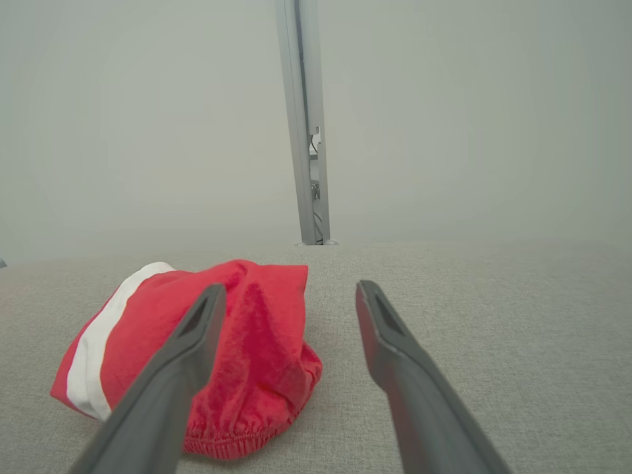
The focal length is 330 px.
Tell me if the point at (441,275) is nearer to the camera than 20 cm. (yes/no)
No

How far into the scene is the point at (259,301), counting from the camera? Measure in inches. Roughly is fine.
Approximately 8 in.

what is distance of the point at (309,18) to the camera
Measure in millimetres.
Somewhere near 619 mm.

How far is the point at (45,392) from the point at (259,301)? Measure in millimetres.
Looks like 221 mm.

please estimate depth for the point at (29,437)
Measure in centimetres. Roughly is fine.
21 cm or so.

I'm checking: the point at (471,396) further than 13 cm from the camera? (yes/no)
Yes

